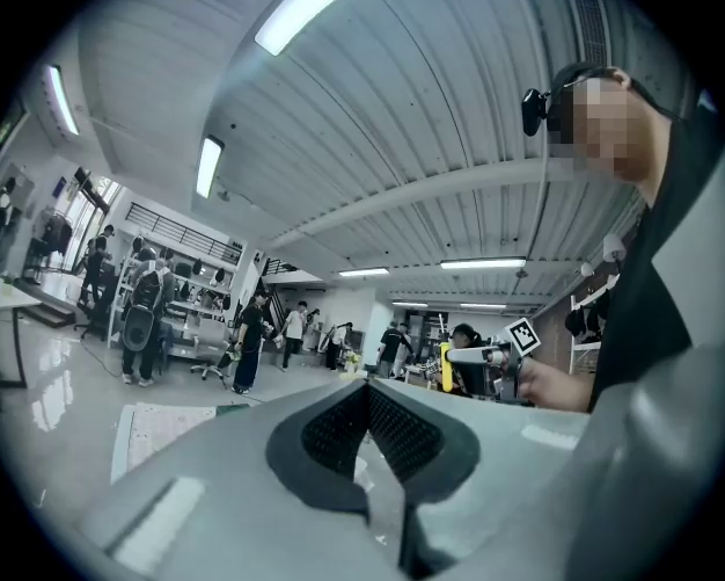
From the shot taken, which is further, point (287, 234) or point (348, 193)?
point (287, 234)

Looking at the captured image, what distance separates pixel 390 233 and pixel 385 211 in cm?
50.2

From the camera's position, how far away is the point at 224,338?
8.191 feet

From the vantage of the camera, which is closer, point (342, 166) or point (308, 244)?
point (342, 166)

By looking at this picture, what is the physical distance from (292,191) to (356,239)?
132.1 cm

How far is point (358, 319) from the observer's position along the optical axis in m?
4.586

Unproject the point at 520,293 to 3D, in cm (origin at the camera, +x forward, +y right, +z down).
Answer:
(345.3, 389.0, 7.3)

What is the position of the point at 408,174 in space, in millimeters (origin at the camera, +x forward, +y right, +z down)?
(1564, 461, -1177)

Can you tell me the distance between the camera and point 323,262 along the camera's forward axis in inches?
171.90

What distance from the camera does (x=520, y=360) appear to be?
0.249 metres

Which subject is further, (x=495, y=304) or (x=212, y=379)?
(x=495, y=304)

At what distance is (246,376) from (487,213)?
147.70 inches

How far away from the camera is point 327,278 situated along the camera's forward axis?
472.6cm

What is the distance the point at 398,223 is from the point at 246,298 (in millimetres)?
4917

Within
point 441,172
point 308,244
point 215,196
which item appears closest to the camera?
point 441,172

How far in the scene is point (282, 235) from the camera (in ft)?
10.913

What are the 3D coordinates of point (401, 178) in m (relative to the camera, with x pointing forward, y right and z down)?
(1.614, 0.398, -1.164)

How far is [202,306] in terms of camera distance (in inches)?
94.87

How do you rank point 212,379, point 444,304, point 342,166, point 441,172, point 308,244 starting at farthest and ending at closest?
point 444,304 → point 308,244 → point 212,379 → point 342,166 → point 441,172

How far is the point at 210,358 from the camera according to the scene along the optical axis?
7.123 ft

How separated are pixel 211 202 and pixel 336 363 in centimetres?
462.9

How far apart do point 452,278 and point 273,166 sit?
3.807 meters

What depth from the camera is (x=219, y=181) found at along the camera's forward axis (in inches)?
73.97
